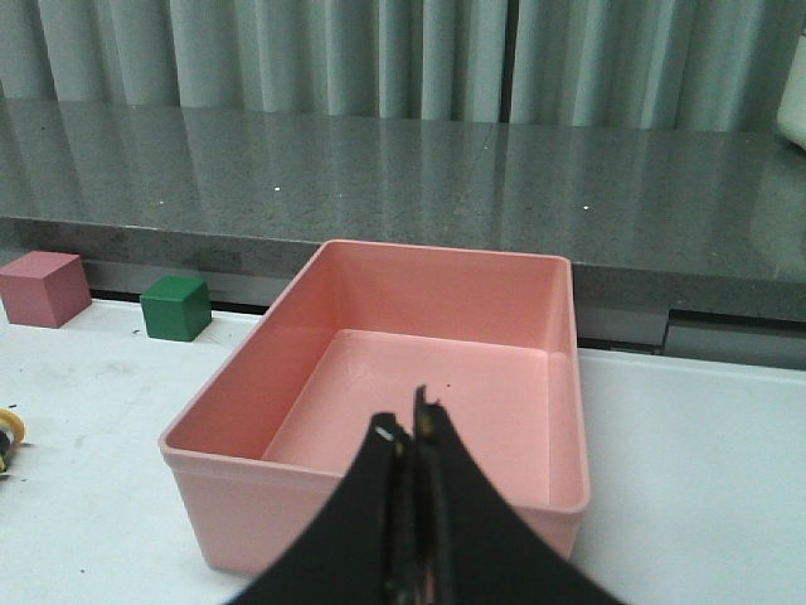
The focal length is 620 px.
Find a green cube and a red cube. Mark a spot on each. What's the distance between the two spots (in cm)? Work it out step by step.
Green cube: pixel (174, 303), depth ≈ 62.2 cm
Red cube: pixel (43, 286), depth ≈ 64.4 cm
Difference in the image plane ≈ 14.2 cm
Depth difference = 64.4 − 62.2 = 2.2 cm
Straight-line distance = √(difference in the image plane² + depth difference²) = √(14.2² + 2.2²) = 14.4 cm
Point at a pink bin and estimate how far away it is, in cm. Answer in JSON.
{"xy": [379, 320], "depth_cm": 63.8}
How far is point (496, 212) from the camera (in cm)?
71.9
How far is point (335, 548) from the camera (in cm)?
7.2
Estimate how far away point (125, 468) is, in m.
0.481
